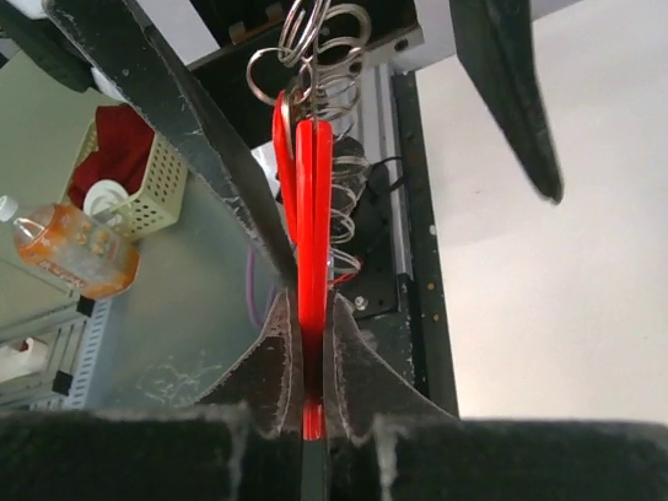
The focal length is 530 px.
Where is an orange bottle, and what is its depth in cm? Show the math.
Location: (71, 244)
Edges: (48, 270), (81, 211)
Apparent span = √((81 − 48)² + (270 − 211)²) = 68 px
Actual span ≈ 8.9 cm
Distance = focal length × actual span ÷ apparent span = 530 × 8.9 ÷ 68 = 69.4 cm
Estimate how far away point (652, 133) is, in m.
0.486
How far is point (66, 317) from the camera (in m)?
0.801
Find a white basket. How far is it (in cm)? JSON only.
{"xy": [147, 213], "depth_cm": 77.4}
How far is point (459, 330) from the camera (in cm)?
48.7
